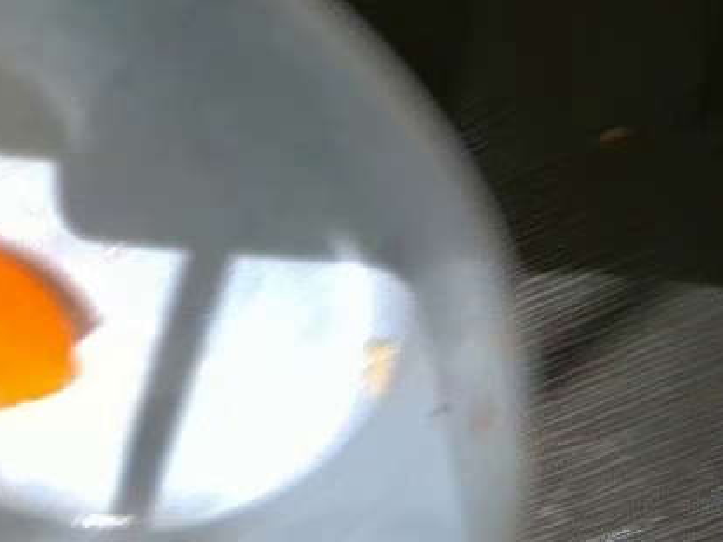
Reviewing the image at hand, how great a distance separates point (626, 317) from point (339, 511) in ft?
0.16

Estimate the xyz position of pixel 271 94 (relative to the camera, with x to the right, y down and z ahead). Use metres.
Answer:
(-0.012, -0.022, 0.140)

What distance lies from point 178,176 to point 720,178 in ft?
0.23

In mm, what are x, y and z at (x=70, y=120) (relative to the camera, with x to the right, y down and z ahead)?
(-38, -20, 143)

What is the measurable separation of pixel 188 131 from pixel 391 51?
28mm

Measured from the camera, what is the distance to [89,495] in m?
0.17

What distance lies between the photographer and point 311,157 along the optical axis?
14.4 centimetres

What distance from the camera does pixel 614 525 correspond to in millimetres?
177

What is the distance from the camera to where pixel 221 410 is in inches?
6.33

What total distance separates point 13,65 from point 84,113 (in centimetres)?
1.1

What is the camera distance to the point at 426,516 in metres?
0.14

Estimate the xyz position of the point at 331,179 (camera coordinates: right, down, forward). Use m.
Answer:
(-0.004, -0.012, 0.145)

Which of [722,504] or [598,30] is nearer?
[598,30]

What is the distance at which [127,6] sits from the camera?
13.4cm

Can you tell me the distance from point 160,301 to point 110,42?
3.7cm

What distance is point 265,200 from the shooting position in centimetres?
14.7

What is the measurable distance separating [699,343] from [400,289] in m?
0.04

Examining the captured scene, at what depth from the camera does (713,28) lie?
0.467 feet

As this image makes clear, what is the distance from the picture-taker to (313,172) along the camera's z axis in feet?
0.47
